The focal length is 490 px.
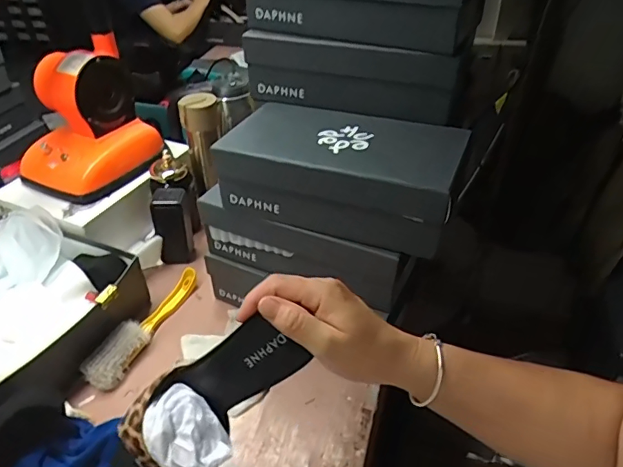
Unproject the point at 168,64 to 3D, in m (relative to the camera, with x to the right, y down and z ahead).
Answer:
(-0.310, -0.366, 1.068)

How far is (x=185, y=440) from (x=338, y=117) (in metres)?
0.442

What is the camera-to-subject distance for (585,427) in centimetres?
36.5

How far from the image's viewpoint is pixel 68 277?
778mm

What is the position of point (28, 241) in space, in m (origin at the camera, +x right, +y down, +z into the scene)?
(-0.450, 0.013, 0.786)

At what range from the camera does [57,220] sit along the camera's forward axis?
78.3 cm

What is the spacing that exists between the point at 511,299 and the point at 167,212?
734 millimetres

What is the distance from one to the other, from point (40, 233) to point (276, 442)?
499 mm

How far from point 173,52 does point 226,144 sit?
58.7 cm

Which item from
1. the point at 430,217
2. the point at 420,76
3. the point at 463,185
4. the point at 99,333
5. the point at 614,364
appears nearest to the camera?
the point at 430,217

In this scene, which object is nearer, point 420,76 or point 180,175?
point 420,76

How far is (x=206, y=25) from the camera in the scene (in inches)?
68.28

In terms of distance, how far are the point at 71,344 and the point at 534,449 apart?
569 mm

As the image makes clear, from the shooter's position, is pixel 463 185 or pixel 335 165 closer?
pixel 335 165

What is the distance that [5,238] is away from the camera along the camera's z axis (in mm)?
768

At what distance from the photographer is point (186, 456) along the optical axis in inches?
14.86

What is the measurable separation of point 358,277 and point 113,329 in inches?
14.35

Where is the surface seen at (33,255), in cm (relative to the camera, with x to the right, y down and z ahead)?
(-44.1, 3.4, 78.5)

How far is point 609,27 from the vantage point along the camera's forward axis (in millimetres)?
737

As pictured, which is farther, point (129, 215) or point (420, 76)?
point (129, 215)

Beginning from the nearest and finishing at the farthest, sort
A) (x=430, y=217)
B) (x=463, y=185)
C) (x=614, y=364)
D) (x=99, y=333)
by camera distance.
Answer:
1. (x=430, y=217)
2. (x=99, y=333)
3. (x=614, y=364)
4. (x=463, y=185)

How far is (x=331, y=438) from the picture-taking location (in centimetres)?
61.4

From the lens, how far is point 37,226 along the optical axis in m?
0.785
